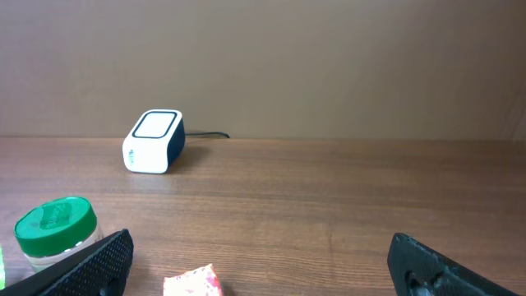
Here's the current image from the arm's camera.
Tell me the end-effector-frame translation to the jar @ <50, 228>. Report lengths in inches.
It's 8.0 in left, 4.2 in down and 4.9 in forward in the gripper's frame.
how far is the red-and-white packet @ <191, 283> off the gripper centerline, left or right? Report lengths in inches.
2.7 in left, more or less.
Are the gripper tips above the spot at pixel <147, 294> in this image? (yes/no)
Yes.
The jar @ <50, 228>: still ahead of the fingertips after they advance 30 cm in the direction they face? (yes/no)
no
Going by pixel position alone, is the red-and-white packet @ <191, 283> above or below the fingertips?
In the image, the red-and-white packet @ <191, 283> is below the fingertips.
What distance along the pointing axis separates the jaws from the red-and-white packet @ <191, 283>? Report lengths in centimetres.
Around 10.5 cm forward.
